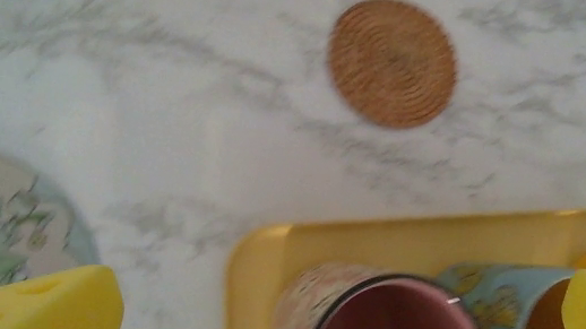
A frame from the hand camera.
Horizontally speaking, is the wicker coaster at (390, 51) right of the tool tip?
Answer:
yep
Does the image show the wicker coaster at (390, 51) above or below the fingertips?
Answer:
above
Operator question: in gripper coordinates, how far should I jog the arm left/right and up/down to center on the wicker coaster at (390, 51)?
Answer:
36 mm to the right, 29 mm down
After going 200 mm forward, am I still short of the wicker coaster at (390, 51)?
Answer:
yep
